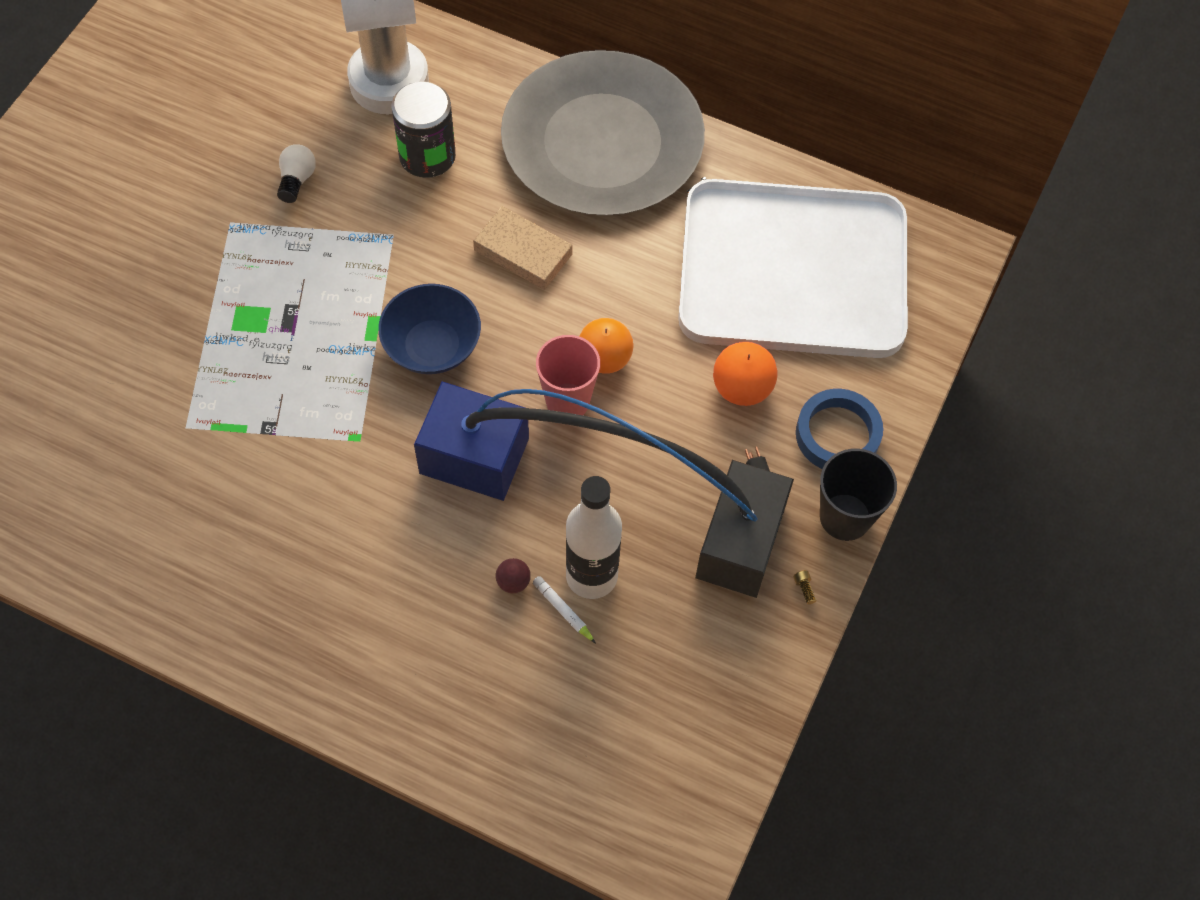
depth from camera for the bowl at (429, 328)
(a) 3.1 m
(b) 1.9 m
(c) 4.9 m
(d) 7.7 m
(b) 1.9 m
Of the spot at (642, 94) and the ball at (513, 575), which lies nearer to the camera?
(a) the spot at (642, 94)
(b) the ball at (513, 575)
(b) the ball at (513, 575)
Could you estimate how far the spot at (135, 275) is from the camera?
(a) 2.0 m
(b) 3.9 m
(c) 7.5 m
(a) 2.0 m
